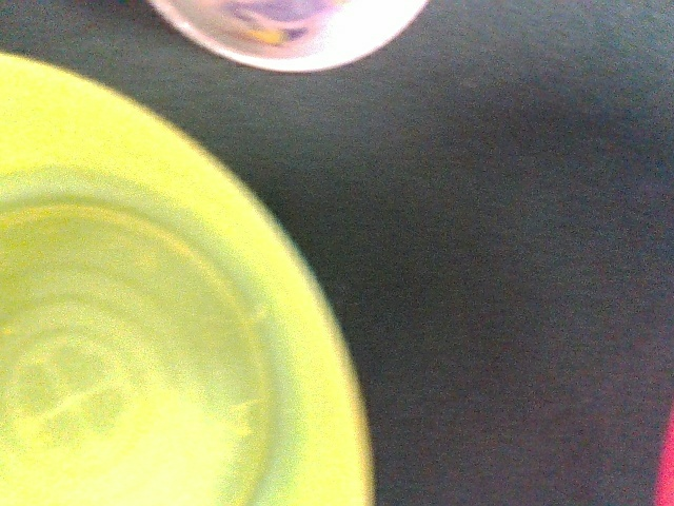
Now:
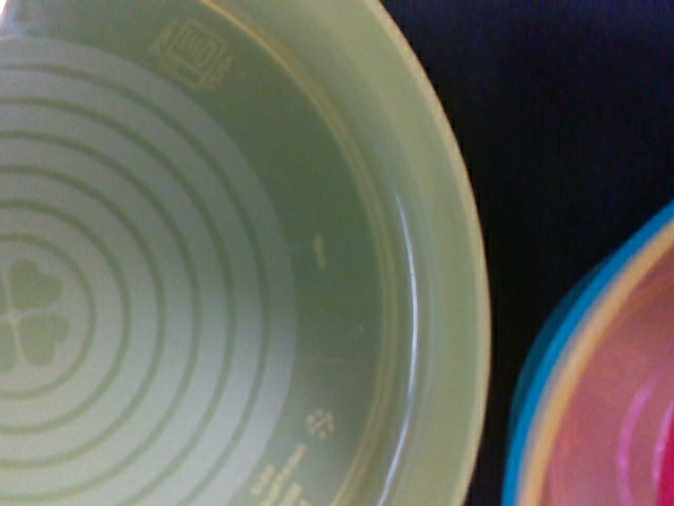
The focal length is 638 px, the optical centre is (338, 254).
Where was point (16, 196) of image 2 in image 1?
out of view
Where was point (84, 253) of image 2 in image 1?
out of view
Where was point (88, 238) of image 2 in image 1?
out of view
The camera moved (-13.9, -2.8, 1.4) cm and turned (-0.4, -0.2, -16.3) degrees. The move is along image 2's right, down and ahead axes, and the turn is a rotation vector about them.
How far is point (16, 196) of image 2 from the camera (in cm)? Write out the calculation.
Same point in image 1: out of view, so can't triangulate
Estimated depth ~ 13.1 cm
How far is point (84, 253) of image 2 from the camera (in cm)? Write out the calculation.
Same point in image 1: out of view, so can't triangulate
Estimated depth ~ 13.0 cm
